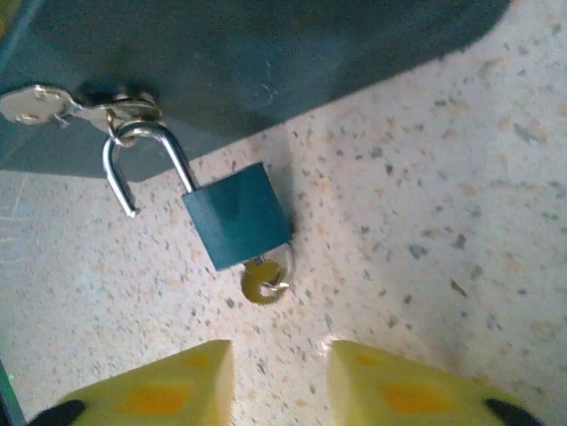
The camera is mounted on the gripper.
**Compute the depth of the tin near x=255, y=41 in camera coordinates.**
7.7 centimeters.

**is the key near x=265, y=279 closer than 6 centimeters to the camera**
No.

**Which is closer to the camera if you compare the spot at pixel x=24, y=90 and the padlock near x=236, y=228?**
The spot at pixel x=24, y=90.

**whats closer to the camera the spot at pixel x=445, y=354 or the spot at pixel x=141, y=244**
The spot at pixel x=445, y=354.

**I'm wondering how far the spot at pixel x=490, y=325 is from the key near x=265, y=279.**
6.2 centimeters.

**What's the z-distance of the spot at pixel x=442, y=257 from the camera?**
8.8 centimeters.

